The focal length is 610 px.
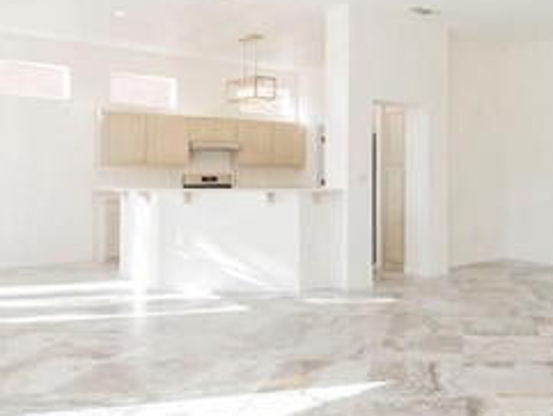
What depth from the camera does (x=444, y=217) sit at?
23.9 feet

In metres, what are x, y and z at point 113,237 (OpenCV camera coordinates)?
(-2.15, 0.39, 9.82)

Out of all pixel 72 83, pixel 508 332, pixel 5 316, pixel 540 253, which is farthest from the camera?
pixel 72 83

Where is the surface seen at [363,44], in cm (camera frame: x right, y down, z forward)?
(99, -179, 664)

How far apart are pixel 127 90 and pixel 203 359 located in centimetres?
635

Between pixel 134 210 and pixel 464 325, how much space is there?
435 cm

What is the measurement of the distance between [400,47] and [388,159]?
1.70 metres

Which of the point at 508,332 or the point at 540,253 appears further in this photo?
the point at 540,253

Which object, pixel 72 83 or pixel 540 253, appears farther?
pixel 72 83

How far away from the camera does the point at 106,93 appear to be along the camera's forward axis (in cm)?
976

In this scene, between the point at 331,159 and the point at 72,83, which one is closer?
the point at 331,159

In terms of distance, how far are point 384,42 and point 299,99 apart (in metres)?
4.27

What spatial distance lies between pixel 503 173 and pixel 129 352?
5732 mm

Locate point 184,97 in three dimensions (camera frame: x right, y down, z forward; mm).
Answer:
(-1297, -1760, 10283)

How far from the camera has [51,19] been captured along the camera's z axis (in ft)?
26.9

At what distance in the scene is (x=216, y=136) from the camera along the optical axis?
32.9ft

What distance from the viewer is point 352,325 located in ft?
17.0

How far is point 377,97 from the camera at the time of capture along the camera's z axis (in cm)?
679

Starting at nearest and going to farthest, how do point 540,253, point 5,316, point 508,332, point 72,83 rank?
point 508,332 → point 5,316 → point 540,253 → point 72,83

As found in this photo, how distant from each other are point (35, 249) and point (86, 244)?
608 millimetres

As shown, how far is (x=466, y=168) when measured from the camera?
8.14m

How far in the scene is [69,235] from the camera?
965 centimetres

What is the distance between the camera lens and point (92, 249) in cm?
983
